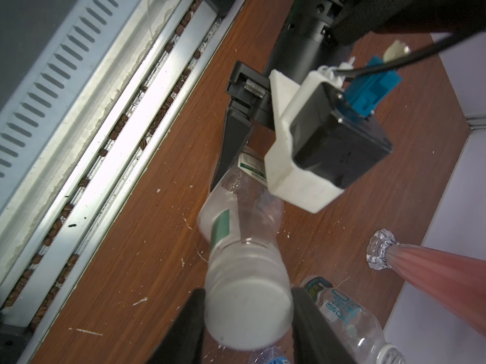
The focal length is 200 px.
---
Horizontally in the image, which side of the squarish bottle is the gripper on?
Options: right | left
left
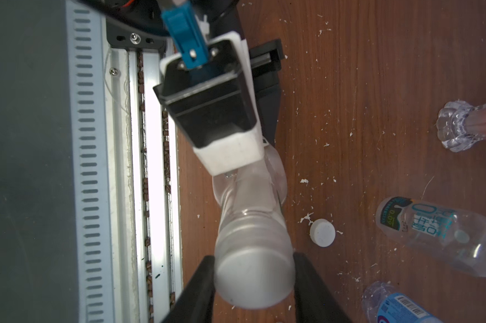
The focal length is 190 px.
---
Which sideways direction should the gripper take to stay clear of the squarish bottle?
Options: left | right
left
